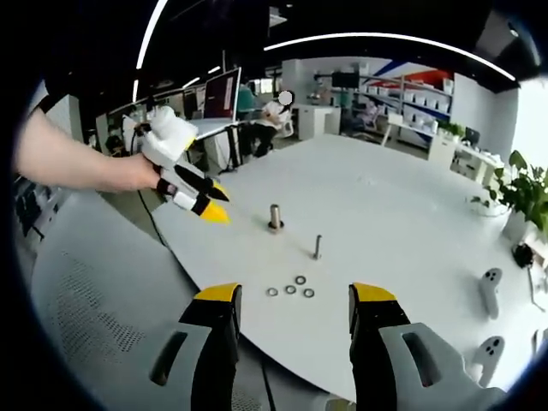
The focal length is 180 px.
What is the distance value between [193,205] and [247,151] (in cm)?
245.0

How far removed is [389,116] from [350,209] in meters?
2.62

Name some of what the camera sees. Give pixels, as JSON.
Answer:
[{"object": "grey mesh chair", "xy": [94, 300]}]

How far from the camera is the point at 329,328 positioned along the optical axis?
0.22 metres

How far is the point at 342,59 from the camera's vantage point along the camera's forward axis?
163.56 inches

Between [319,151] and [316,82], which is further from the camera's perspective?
[316,82]

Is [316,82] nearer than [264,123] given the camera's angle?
No

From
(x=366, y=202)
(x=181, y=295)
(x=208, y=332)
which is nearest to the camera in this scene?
(x=208, y=332)

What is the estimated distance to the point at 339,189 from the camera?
0.55 metres

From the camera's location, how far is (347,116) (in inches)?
151.28

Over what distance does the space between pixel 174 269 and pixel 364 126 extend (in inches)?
182.13

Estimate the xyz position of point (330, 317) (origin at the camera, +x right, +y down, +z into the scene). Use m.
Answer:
(0.065, 0.170, 0.236)

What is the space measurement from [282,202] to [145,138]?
0.38 meters

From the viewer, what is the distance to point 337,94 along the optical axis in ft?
12.63

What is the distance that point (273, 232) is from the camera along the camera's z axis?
1.310 feet

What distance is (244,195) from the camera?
531mm

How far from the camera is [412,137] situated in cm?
396.6

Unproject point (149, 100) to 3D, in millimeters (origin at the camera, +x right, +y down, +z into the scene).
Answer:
(-3630, -2762, 3065)
